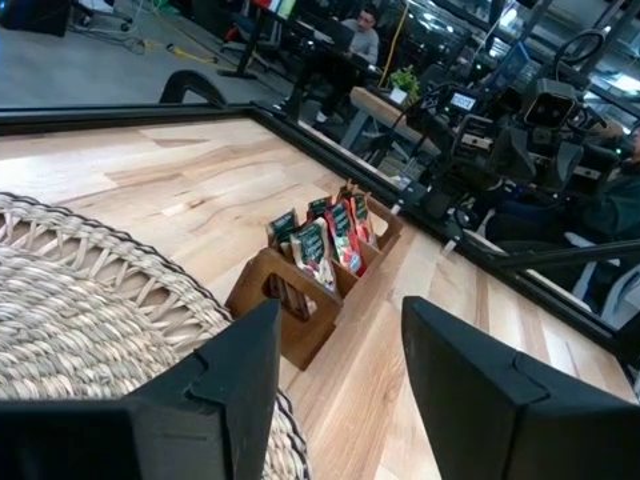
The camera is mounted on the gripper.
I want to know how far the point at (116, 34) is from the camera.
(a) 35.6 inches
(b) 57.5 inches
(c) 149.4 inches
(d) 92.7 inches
(c) 149.4 inches
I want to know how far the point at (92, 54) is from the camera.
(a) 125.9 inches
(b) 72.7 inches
(a) 125.9 inches
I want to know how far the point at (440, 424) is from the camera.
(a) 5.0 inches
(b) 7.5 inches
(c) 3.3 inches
(c) 3.3 inches
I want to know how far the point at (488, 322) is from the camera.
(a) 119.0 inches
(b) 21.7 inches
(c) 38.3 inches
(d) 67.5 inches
(b) 21.7 inches
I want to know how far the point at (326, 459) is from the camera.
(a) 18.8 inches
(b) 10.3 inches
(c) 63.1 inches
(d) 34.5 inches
(b) 10.3 inches
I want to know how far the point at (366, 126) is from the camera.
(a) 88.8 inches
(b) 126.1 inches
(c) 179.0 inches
(a) 88.8 inches
